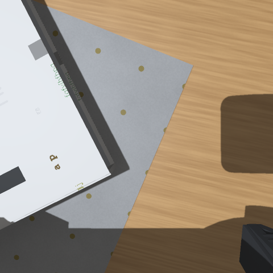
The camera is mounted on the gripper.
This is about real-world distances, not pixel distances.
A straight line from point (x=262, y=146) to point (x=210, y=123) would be 2.7 cm long.
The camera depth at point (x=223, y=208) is 12.9 cm.
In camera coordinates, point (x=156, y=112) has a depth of 12.7 cm.
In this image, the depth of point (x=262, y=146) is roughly 12.7 cm.
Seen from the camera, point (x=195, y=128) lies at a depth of 12.8 cm.
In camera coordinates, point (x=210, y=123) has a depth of 12.7 cm.
